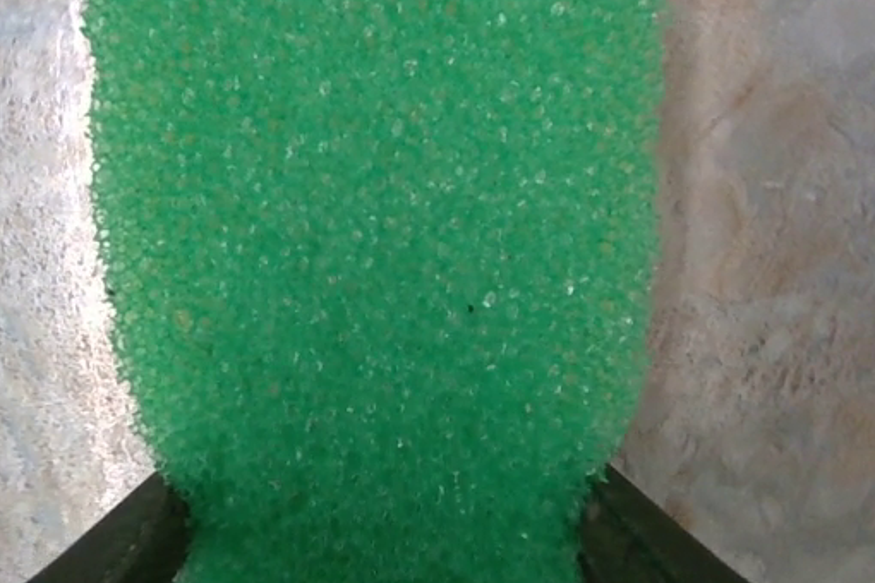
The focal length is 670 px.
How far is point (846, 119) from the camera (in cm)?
9.7
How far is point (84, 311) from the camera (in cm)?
10.4
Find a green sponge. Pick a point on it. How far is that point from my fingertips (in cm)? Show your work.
Where the fingertips would meet: at (384, 474), depth ≈ 9.5 cm
Green sponge: at (373, 124), depth ≈ 8.5 cm
Ahead = object depth - fingertip depth = 8.5 - 9.5 = -1.0 cm
Right of the fingertips ≈ -0.2 cm
Down from the fingertips ≈ -4.8 cm
Straight-line distance = √(ahead² + right² + down²) = √((-1.0)² + (-0.2)² + (-4.8)²) = 4.9 cm
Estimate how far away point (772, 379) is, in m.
0.099
